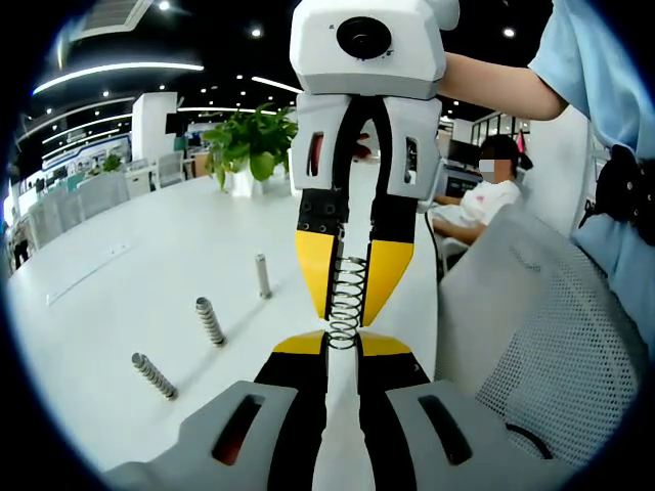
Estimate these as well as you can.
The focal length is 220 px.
bare pin position in the image = [263, 277]
front-most of the point at [500, 259], the point at [273, 229] = The point at [500, 259].
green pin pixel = Can't see any green pin.
